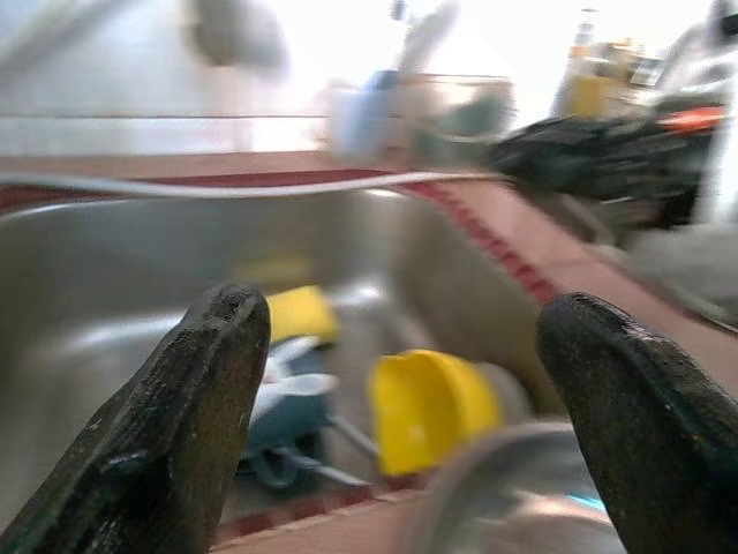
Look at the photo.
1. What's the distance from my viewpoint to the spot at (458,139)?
Somewhere near 45.7 cm.
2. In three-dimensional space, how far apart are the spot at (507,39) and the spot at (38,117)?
Around 46.4 cm, point to point.
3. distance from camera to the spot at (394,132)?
Maybe 48.6 cm.
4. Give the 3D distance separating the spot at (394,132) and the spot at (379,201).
7.5 cm or so.
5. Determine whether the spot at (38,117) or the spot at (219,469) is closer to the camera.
The nearer one is the spot at (219,469).
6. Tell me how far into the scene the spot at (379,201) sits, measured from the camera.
The spot at (379,201) sits about 48.1 cm away.
